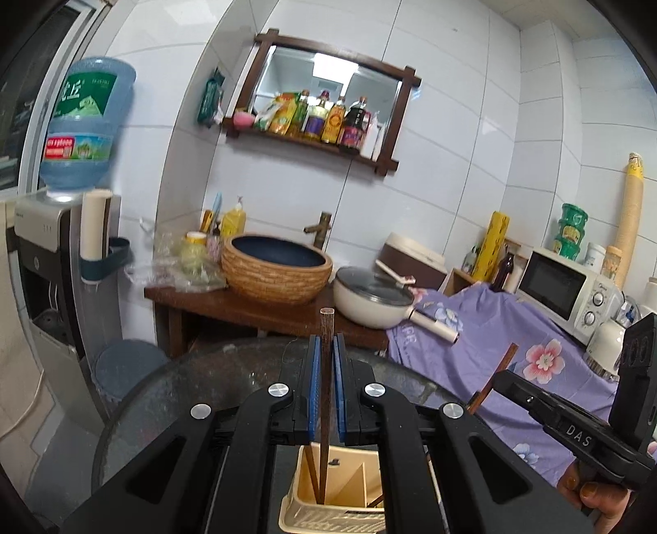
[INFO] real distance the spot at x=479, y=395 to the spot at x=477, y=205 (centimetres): 123.6
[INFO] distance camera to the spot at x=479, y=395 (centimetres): 20.1
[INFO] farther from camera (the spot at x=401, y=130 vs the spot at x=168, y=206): spot at x=401, y=130
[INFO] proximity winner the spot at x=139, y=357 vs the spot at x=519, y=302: spot at x=139, y=357
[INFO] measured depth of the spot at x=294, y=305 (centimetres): 79.0
